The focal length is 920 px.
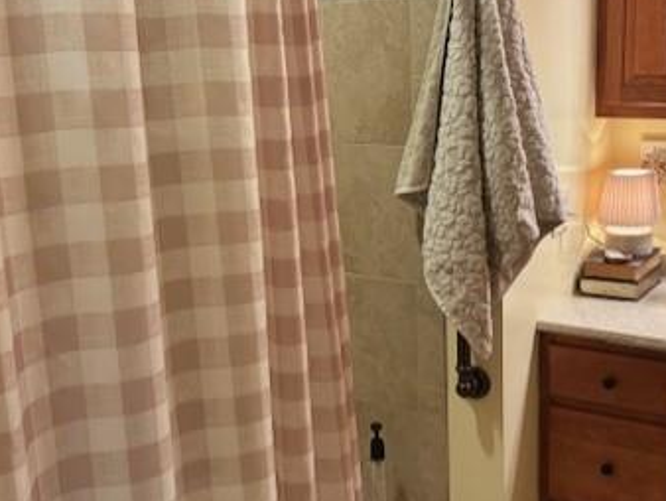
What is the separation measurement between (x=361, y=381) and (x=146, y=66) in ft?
4.40

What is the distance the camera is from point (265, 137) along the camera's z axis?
1.23 meters

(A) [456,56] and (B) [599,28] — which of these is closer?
(A) [456,56]

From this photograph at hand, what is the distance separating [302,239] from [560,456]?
48.0 inches

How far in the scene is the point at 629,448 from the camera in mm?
2145

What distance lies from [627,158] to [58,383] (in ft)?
6.33

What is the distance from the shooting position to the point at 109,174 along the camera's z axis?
1.01m

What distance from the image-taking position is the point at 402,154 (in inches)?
80.7

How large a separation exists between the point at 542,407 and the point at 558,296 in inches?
11.4

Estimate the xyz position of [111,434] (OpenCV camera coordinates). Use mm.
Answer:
(-251, 209, 1058)

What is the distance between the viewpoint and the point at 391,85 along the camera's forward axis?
2.06 metres

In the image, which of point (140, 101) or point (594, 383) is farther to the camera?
point (594, 383)

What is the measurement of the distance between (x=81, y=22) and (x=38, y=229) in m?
0.22

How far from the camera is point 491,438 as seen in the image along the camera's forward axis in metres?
2.10

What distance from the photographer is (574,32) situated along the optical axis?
226 centimetres

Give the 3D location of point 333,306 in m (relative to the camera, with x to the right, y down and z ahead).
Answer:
(0.00, 0.08, 1.36)

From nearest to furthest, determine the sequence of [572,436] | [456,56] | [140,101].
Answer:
[140,101] < [456,56] < [572,436]

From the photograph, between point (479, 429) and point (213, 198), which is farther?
point (479, 429)

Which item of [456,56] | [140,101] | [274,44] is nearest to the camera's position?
[140,101]

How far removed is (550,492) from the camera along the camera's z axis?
228 centimetres

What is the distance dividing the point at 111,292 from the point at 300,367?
0.34 meters

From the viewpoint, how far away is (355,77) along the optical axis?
6.90 feet

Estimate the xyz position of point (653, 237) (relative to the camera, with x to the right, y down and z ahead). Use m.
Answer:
(0.90, -0.04, 2.55)
